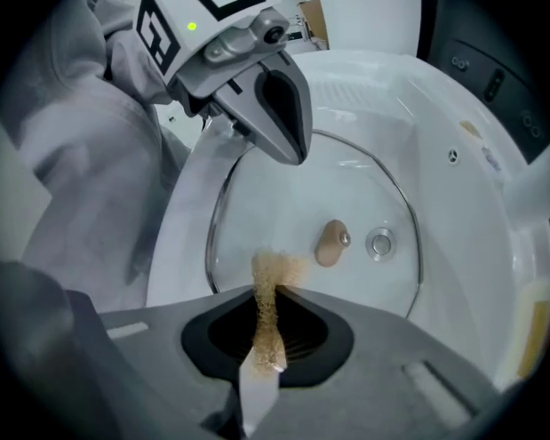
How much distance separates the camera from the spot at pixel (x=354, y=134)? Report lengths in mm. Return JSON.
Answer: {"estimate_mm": 197}
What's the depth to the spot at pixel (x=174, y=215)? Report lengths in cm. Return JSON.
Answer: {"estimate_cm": 11.7}
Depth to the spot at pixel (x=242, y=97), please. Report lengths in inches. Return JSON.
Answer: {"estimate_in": 3.2}
